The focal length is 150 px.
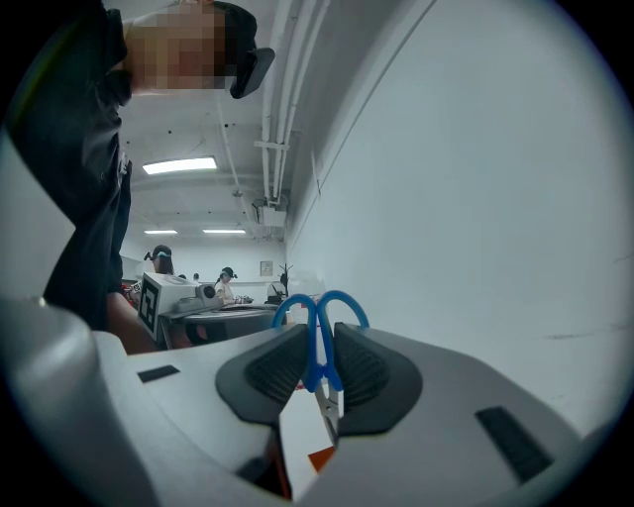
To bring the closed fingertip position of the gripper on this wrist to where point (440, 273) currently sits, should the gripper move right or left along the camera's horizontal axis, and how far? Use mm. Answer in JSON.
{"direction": "right", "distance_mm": 335}

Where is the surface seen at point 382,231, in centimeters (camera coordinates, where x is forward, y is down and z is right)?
(57.4, -7.8, 25.9)

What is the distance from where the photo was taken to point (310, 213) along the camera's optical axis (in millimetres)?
1775

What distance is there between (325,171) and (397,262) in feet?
3.386

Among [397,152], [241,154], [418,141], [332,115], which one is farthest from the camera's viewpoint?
[241,154]

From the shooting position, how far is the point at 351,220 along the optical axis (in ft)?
2.724

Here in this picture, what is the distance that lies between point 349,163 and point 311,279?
35.59 inches

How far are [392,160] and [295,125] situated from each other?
2081 millimetres

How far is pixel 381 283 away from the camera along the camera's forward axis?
0.578 metres

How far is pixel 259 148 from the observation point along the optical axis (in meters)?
2.186

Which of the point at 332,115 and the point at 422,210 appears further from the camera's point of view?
the point at 332,115

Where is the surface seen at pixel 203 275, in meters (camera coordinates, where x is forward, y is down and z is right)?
(4.459, 0.879, -3.995)

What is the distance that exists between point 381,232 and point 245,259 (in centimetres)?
530.3

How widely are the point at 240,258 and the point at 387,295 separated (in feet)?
17.629

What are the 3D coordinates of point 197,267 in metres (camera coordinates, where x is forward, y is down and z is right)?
(4.407, 0.604, -4.211)

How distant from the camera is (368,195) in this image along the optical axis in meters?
0.662

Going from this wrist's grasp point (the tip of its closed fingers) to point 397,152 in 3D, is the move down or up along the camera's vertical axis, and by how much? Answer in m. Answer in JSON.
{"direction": "up", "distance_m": 0.415}

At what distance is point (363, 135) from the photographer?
0.646 metres

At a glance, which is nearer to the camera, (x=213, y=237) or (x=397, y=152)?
(x=397, y=152)

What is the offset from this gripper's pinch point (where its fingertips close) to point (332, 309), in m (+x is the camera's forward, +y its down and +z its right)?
(0.982, 0.392, 0.113)

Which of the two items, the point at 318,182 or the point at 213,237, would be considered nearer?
the point at 318,182

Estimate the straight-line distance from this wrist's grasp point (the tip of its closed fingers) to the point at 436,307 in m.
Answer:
0.421

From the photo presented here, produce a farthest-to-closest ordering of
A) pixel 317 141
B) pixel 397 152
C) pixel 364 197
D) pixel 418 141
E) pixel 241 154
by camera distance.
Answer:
pixel 241 154, pixel 317 141, pixel 364 197, pixel 397 152, pixel 418 141

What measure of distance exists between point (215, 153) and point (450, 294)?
342.6 cm

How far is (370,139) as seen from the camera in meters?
0.591

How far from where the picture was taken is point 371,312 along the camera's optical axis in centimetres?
63.2

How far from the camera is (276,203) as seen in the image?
2.716 metres
